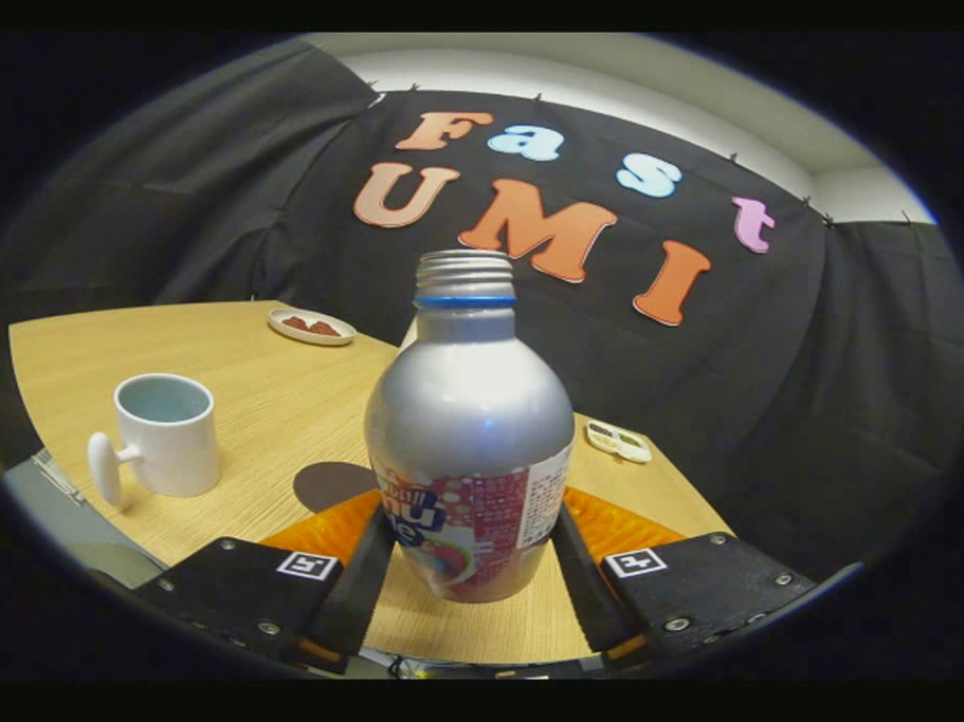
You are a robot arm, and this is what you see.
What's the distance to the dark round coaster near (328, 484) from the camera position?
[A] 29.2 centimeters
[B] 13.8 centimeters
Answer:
A
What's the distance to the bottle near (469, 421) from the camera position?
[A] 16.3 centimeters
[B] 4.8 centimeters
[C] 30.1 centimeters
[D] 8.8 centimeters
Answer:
D
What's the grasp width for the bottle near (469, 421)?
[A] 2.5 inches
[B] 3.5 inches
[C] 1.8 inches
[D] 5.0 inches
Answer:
A
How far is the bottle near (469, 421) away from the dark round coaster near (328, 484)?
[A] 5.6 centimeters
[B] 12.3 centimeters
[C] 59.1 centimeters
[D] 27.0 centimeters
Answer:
D
